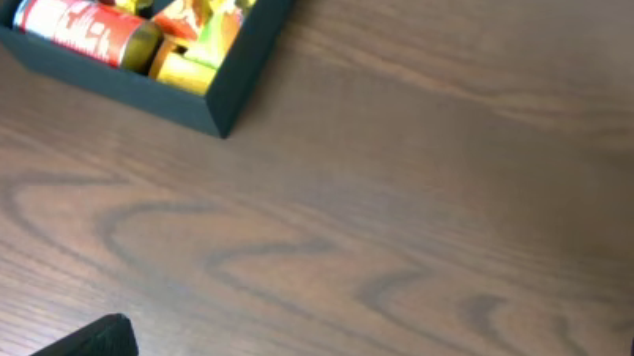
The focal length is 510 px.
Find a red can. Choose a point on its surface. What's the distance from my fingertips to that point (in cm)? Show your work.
Where the fingertips would meet: at (375, 352), depth ≈ 9.5 cm
Red can: at (85, 25), depth ≈ 42.9 cm
Ahead = object depth − fingertip depth = 42.9 − 9.5 = 33.4 cm
Right of the fingertips ≈ -24.6 cm
Down from the fingertips ≈ -15.2 cm
Straight-line distance = √(ahead² + right² + down²) = √(33.4² + (-24.6)² + (-15.2)²) = 44.2 cm
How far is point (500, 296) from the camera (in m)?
0.454
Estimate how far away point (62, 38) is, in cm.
42.9
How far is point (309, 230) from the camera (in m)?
0.458
